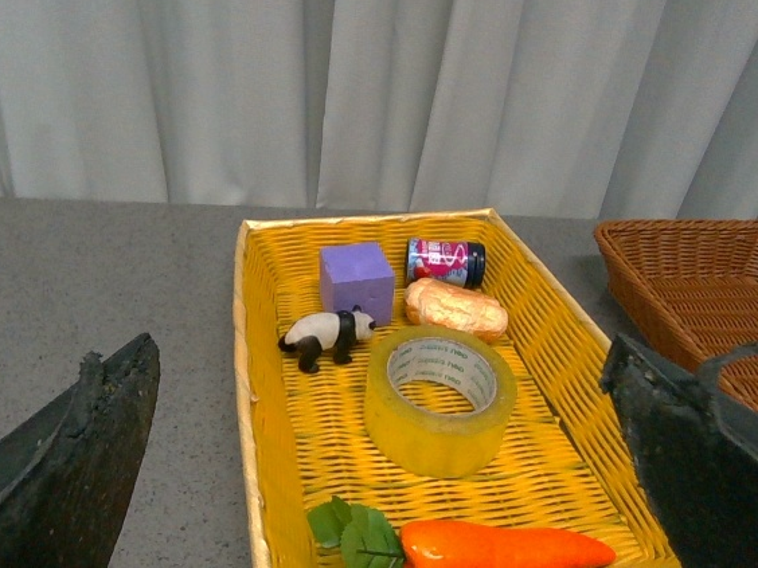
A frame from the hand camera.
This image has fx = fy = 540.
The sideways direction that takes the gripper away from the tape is left.
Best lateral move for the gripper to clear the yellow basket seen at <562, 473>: left.
